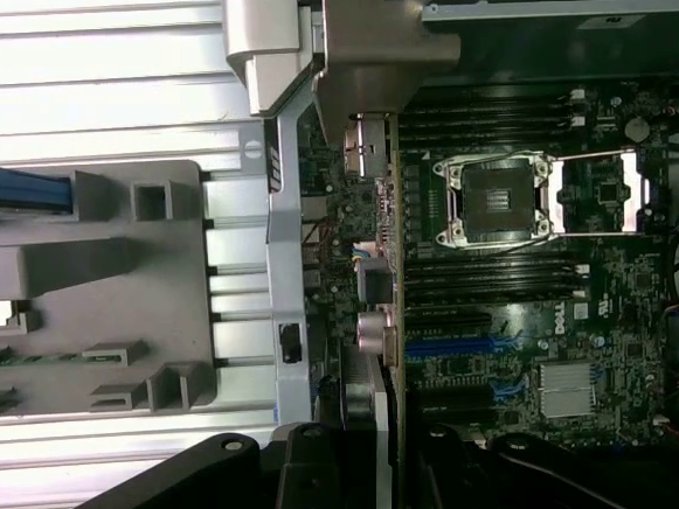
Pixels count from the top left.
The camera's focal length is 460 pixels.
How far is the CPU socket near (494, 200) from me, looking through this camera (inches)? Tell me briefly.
About 14.4 inches.
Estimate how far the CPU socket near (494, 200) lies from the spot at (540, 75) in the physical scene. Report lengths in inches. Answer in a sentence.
That's roughly 3.9 inches.
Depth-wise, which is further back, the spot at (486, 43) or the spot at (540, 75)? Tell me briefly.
the spot at (540, 75)
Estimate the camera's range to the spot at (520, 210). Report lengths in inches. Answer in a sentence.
I'd estimate 14.4 inches.
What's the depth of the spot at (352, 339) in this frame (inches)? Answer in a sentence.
The spot at (352, 339) sits about 14.7 inches away.
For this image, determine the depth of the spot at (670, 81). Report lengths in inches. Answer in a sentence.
It's 14.2 inches away.
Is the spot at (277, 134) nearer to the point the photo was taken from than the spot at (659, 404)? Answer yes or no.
Yes.
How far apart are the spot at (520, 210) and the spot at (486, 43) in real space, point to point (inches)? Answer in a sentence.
I get 5.9 inches.
